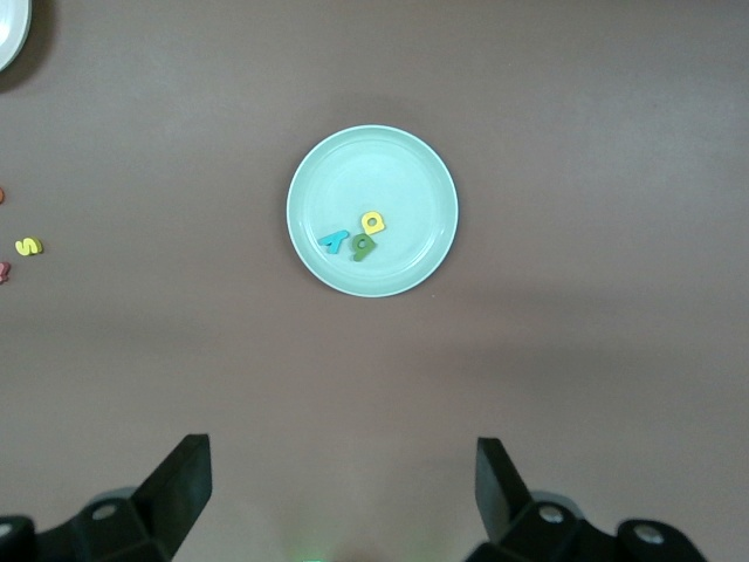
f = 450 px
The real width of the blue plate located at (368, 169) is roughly 20 centimeters.
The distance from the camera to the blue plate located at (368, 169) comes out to 53 centimeters.
